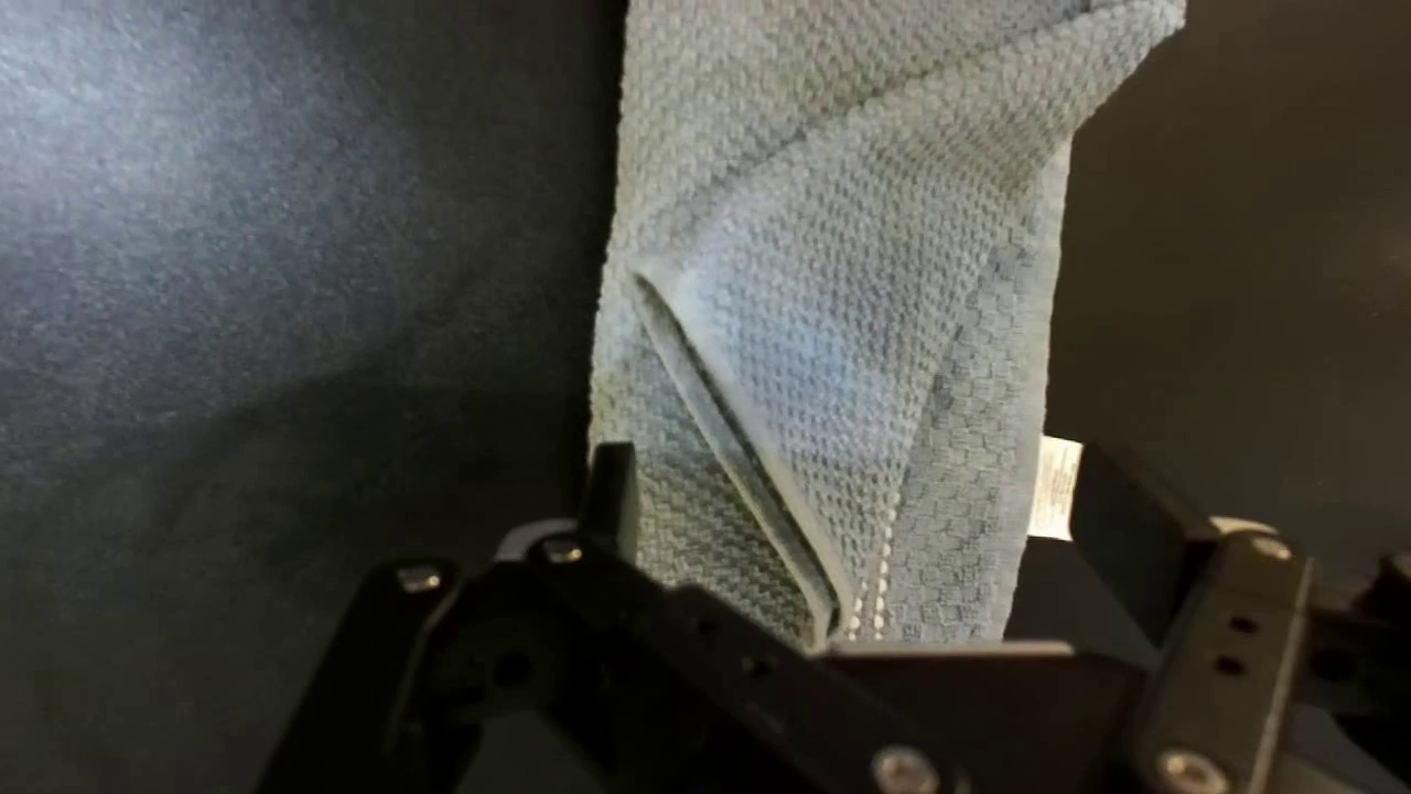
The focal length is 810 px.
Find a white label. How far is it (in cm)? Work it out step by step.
Position in the image: (1055, 486)
Opposite edges: (1049, 538), (1061, 439)
Size in pixels = sqrt((1061 - 1049)^2 + (538 - 439)^2) = 100 px
True size: about 3.5 cm
Distance = focal length * true size / size in pixels = 810 * 3.5 / 100 = 28.4 cm
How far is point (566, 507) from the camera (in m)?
0.21
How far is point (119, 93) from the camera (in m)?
0.16
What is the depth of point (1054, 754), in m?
0.08
